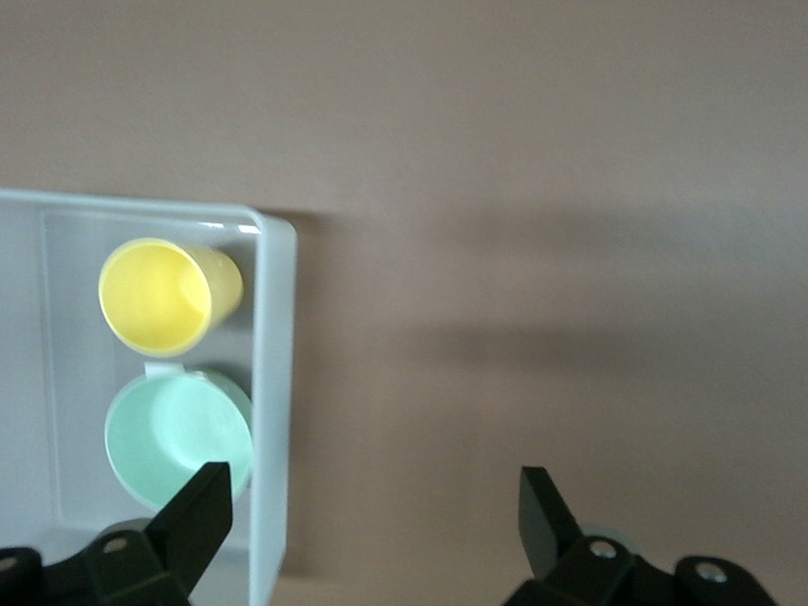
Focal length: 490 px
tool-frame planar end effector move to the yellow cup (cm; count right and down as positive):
[-17.6, -5.7]
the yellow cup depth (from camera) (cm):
37.6
